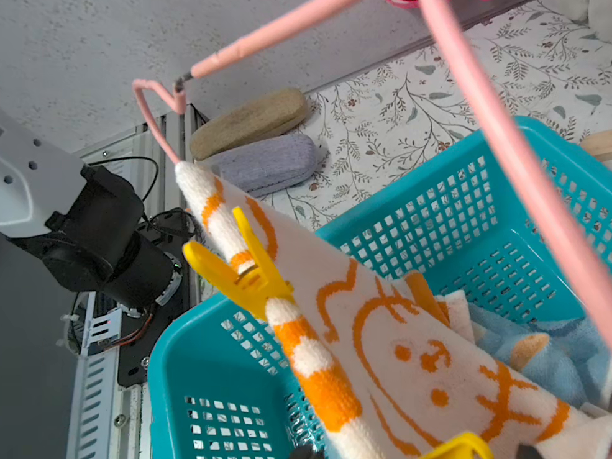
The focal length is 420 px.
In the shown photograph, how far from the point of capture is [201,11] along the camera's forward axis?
2.103 feet

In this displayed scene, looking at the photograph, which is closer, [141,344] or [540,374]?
[540,374]

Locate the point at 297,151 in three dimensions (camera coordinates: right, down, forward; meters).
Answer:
(-0.004, -0.087, 0.522)

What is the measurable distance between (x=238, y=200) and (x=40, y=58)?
616 mm

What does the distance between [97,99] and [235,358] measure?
1.651 feet

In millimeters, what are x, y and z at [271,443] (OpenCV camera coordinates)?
(-24, 163, 358)

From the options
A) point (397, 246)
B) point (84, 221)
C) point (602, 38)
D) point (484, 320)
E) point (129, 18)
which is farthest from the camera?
point (129, 18)

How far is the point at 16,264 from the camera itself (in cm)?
64.9

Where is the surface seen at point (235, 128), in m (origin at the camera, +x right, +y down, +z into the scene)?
(-0.083, -0.123, 0.590)

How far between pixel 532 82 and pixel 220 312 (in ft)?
1.465

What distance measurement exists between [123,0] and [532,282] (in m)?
0.607

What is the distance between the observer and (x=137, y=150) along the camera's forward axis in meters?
0.710

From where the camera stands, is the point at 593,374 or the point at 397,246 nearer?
the point at 593,374

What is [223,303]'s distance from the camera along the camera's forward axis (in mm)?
342

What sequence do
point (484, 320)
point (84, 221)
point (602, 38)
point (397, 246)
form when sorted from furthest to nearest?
point (602, 38)
point (84, 221)
point (397, 246)
point (484, 320)

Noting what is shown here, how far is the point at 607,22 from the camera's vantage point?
0.459 m

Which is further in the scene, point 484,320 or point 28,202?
point 28,202

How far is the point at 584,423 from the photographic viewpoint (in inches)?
7.00

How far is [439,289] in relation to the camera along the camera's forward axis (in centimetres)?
38.4

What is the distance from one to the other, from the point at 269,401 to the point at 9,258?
453mm

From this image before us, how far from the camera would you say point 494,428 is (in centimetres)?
18.4

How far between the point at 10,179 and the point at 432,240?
326 millimetres

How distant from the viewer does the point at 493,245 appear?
381 mm
